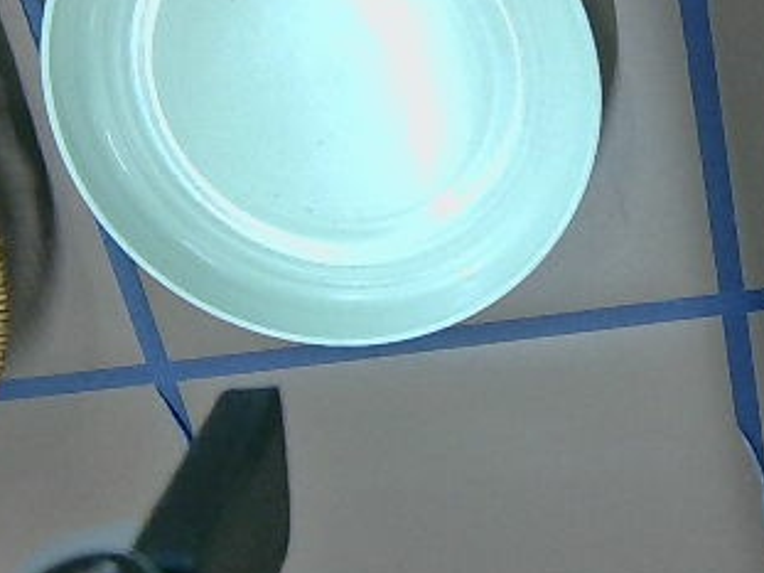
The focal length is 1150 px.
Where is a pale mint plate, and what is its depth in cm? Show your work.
Pixel: (320, 55)
Edges: (45, 77), (598, 77)
Size in pixels = 598 − 45 = 553 px
True size ≈ 19.6 cm
Distance from the camera = focal length × true size / size in pixels = 1150 × 19.6 / 553 = 40.8 cm
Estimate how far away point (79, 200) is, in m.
0.451
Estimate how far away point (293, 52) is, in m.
0.414
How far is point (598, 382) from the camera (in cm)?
46.6
